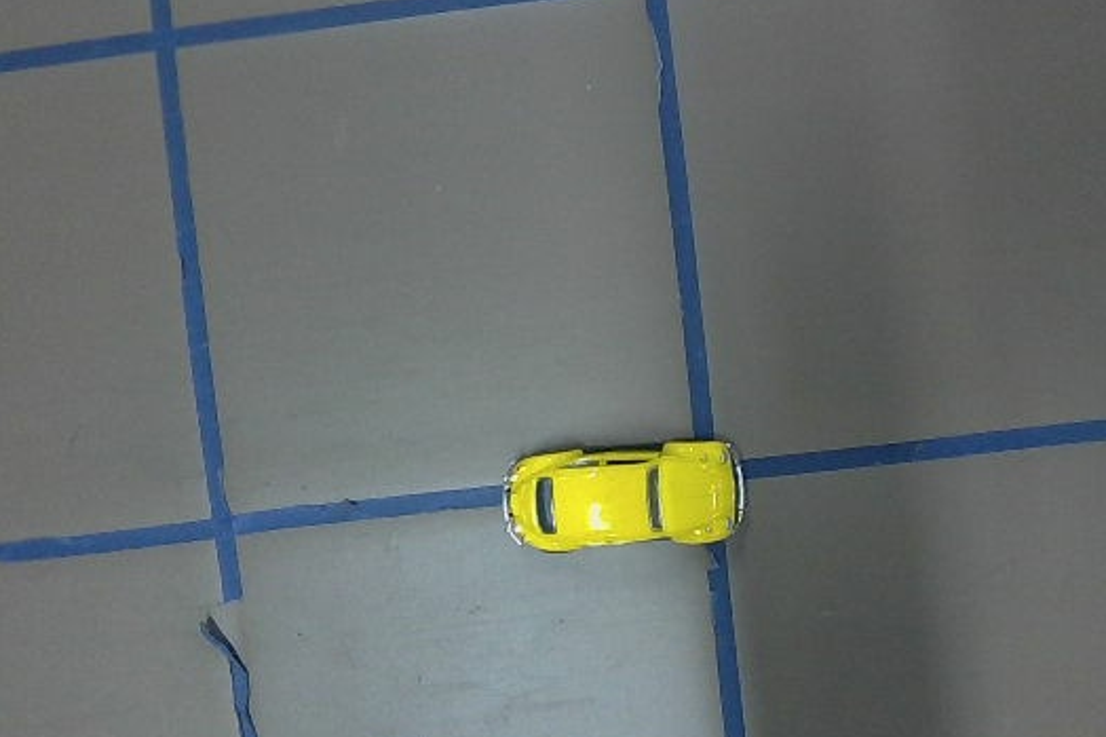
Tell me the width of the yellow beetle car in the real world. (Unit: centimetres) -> 4.3 cm.
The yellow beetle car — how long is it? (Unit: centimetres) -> 11.1 cm.
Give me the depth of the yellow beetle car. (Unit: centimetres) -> 43.8 cm.
